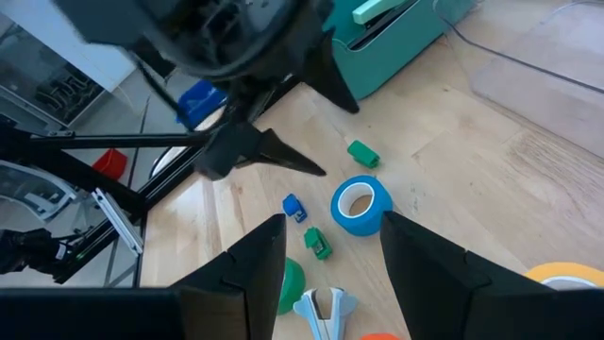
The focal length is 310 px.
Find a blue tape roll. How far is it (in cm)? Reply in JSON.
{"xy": [361, 225], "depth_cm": 30.9}
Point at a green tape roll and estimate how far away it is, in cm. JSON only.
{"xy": [294, 280], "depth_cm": 32.4}
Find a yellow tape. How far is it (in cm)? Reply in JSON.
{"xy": [564, 270], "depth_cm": 19.9}
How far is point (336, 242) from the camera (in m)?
0.34
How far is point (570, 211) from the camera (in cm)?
23.5
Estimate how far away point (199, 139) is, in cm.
59.9
